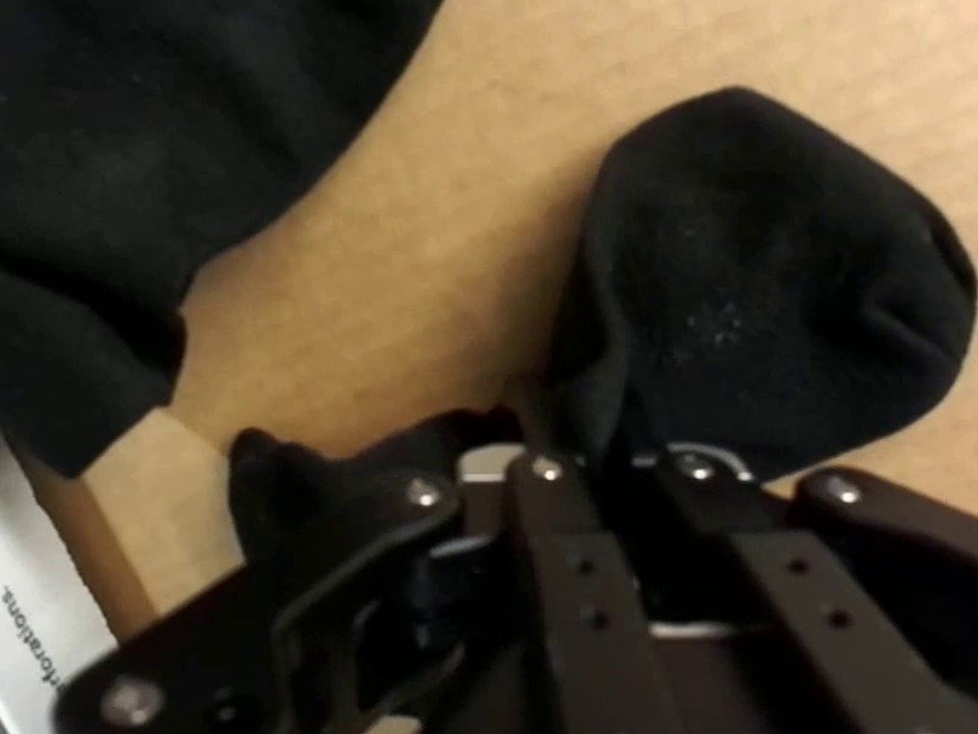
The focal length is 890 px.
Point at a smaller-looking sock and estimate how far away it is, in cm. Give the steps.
Pixel: (773, 292)
Edges: (580, 261), (976, 317)
Span in the image = √((976 − 580)² + (317 − 261)²) = 400 px
True span ≈ 7.0 cm
Depth = focal length × true span ÷ span in the image = 890 × 7.0 ÷ 400 = 15.6 cm
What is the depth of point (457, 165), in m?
0.175
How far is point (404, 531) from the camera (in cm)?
11.2
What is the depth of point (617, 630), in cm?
8.8
